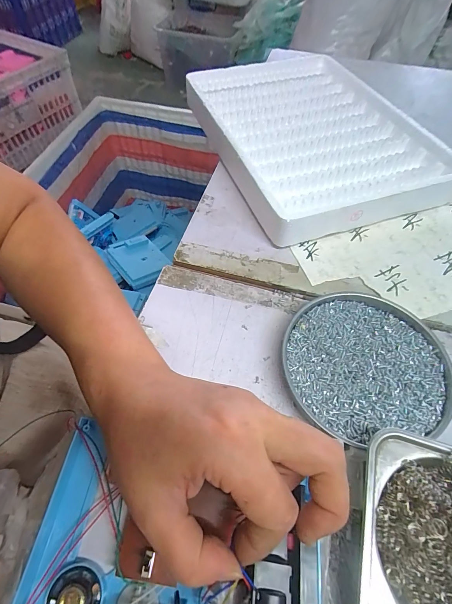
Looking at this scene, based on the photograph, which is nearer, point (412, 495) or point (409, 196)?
point (412, 495)

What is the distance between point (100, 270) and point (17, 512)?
0.177 m

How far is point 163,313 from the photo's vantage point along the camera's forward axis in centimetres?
30.4

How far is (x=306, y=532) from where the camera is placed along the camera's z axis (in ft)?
0.474

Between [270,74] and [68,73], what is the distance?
1.283 metres

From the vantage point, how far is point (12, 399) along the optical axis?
0.317m

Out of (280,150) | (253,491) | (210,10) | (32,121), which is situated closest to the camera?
(253,491)

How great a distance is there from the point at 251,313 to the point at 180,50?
80.45 inches

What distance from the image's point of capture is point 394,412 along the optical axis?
0.245m

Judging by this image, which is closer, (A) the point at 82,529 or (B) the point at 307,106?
(A) the point at 82,529

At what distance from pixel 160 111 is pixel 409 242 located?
947mm

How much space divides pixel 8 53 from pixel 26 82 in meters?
0.408

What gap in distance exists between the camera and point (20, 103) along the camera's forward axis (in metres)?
1.213

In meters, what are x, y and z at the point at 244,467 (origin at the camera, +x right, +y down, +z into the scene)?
(0.008, 0.072, 0.132)

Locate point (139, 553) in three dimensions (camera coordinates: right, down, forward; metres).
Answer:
(-0.050, 0.144, 0.171)

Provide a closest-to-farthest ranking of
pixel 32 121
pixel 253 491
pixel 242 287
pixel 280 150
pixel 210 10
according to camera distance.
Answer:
pixel 253 491, pixel 242 287, pixel 280 150, pixel 32 121, pixel 210 10

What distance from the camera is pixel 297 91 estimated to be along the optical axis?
0.483 m

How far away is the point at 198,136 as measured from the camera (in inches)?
40.35

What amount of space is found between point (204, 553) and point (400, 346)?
226mm

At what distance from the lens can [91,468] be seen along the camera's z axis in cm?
19.9

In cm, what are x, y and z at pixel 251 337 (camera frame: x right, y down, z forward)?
(2.4, 3.5, 29.4)

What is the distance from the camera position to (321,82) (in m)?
0.493

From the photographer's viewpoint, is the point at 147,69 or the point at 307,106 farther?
the point at 147,69
